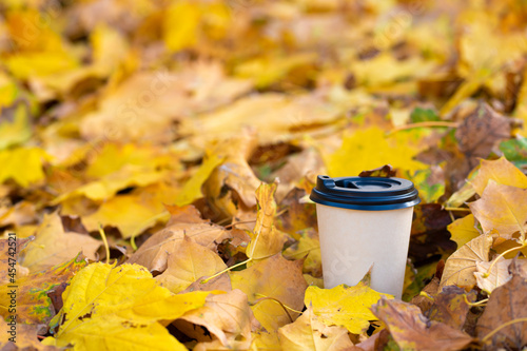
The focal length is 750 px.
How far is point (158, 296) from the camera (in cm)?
56.2
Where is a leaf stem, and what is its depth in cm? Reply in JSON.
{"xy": [424, 125], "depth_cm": 80.7}
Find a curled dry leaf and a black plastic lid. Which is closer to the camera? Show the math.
Curled dry leaf: pixel (175, 237), depth ≈ 66.1 cm
Black plastic lid: pixel (365, 193), depth ≈ 58.0 cm
Comparison: 58.0 < 66.1
Closer: black plastic lid
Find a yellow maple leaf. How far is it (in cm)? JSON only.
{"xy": [374, 152], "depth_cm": 76.3}
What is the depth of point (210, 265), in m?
0.63
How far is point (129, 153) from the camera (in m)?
0.97
